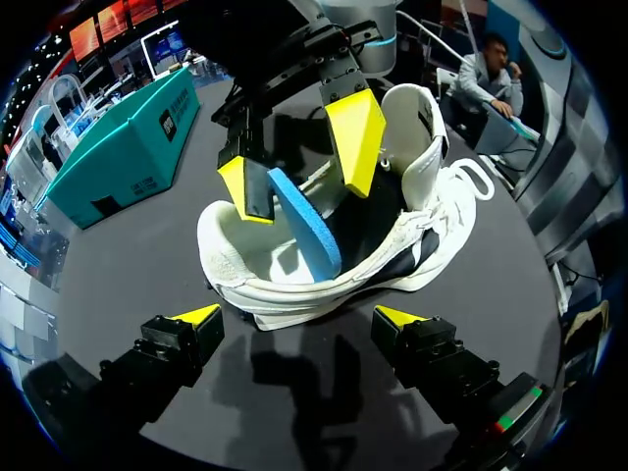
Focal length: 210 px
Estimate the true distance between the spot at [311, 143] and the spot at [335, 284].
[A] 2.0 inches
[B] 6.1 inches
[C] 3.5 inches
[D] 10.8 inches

[D]

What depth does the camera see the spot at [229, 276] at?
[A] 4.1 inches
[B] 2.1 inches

[A]

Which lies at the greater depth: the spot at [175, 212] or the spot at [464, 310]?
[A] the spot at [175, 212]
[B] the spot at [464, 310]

[A]

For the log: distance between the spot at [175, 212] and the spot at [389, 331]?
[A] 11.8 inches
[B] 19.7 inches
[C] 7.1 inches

[A]

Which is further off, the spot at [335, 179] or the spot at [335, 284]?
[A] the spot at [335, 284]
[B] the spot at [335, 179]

[B]

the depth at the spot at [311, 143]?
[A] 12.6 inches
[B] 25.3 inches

[A]

